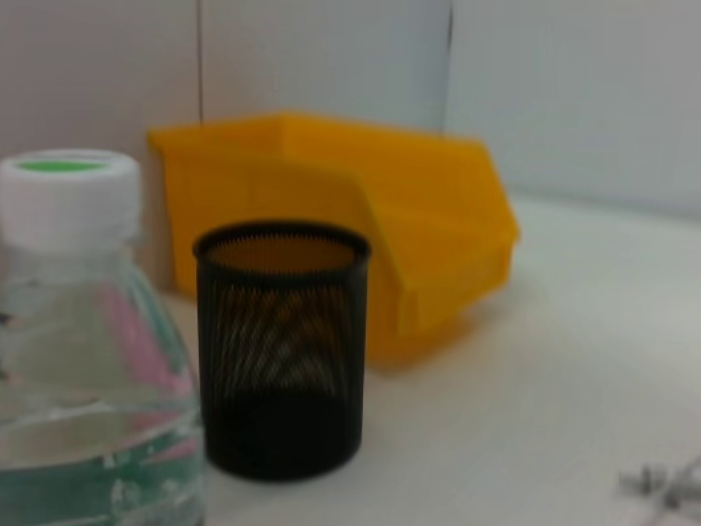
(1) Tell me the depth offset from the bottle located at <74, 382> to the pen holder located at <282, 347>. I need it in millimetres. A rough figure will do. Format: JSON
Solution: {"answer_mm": 155}
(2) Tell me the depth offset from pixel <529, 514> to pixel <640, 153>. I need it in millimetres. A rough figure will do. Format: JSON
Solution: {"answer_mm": 455}
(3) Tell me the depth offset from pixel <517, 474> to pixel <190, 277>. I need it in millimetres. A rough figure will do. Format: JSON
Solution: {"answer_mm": 185}
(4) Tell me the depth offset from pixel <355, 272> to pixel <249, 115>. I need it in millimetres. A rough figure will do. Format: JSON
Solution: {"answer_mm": 271}
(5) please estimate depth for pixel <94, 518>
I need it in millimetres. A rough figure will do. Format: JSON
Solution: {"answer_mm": 196}
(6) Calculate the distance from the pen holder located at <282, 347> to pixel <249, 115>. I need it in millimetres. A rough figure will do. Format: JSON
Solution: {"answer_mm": 315}
